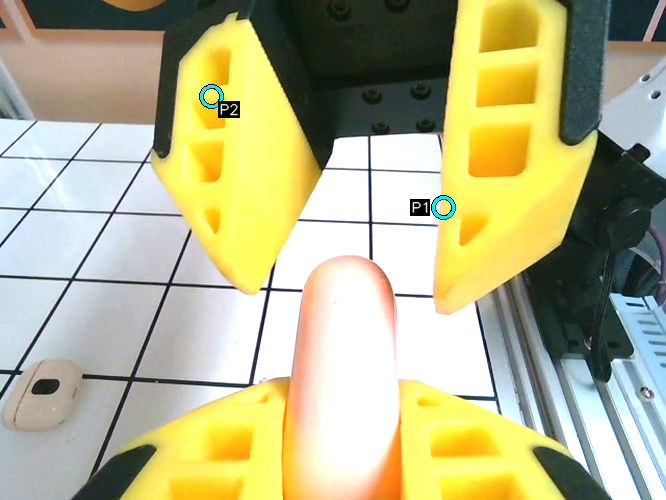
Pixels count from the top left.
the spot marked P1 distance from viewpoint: 8 centimetres
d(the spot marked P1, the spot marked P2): 6 centimetres
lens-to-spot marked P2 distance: 10 centimetres
